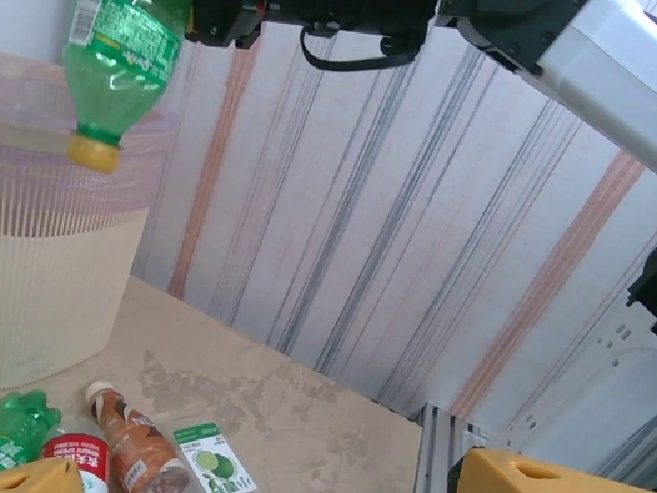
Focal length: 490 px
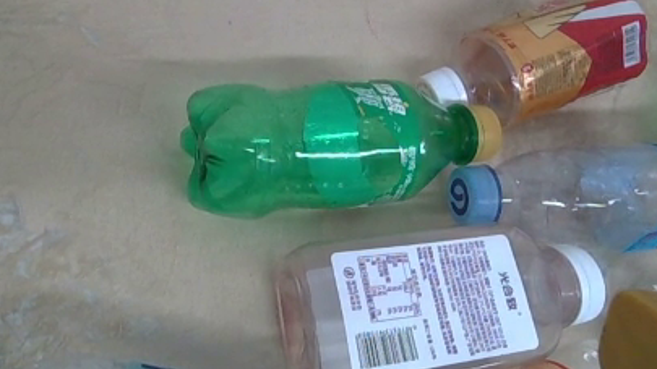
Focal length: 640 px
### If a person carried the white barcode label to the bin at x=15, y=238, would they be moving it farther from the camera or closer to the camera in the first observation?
farther

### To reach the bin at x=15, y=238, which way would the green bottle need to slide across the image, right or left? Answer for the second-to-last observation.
left

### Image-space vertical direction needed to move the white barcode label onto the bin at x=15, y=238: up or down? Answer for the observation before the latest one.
down

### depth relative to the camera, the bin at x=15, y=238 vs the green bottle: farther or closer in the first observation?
farther

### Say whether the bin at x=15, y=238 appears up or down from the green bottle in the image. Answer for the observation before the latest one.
down

